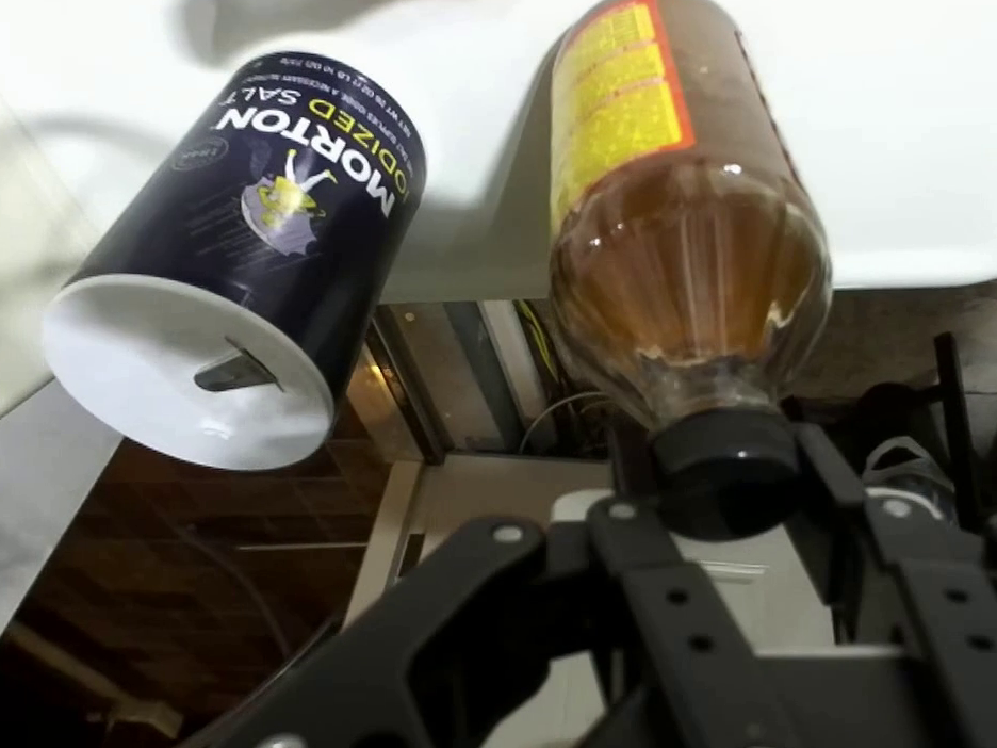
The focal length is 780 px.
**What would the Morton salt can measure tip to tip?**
0.150 m.

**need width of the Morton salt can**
0.080 m.

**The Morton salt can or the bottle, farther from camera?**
The Morton salt can.

